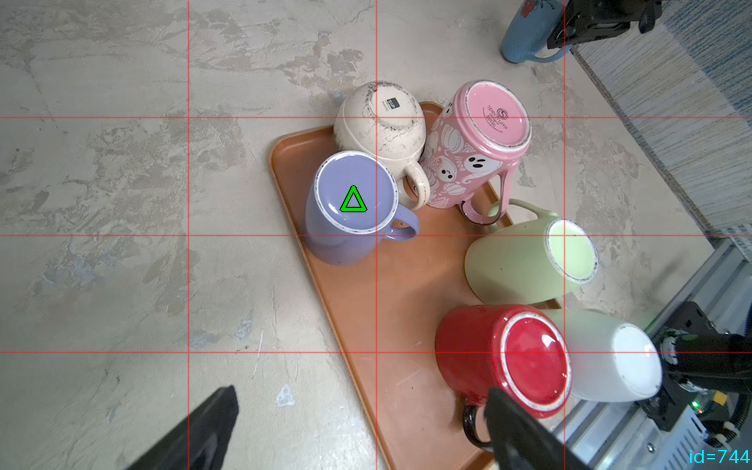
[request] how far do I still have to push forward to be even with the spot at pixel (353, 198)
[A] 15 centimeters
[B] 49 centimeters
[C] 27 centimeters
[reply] A
